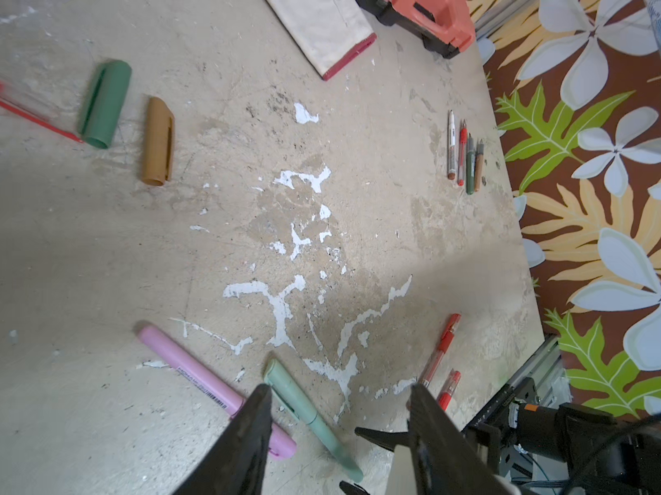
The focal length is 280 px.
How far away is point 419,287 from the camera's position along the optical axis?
13.91 inches

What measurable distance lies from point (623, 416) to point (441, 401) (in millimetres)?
520

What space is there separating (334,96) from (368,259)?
179 mm

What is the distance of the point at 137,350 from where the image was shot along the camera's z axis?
0.578 feet

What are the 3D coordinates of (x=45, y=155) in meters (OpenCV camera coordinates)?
(-0.165, -0.050, 0.166)

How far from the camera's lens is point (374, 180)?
33.5cm

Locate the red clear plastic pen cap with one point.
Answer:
(10, 95)

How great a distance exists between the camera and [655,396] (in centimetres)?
50.3

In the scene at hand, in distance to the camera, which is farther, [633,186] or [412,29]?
[633,186]

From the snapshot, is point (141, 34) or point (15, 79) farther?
point (141, 34)

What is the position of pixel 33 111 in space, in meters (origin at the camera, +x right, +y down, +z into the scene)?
(-0.171, -0.074, 0.166)

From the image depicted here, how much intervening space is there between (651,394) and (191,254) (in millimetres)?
815

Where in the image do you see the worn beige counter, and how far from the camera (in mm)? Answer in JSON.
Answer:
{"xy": [74, 256], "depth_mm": 167}

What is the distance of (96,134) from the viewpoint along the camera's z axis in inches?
6.85

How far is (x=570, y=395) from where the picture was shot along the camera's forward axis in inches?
23.87

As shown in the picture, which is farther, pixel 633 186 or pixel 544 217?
pixel 544 217

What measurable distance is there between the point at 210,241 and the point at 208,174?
4.9 cm

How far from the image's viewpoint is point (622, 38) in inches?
19.79

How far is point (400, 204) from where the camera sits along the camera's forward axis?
14.07 inches
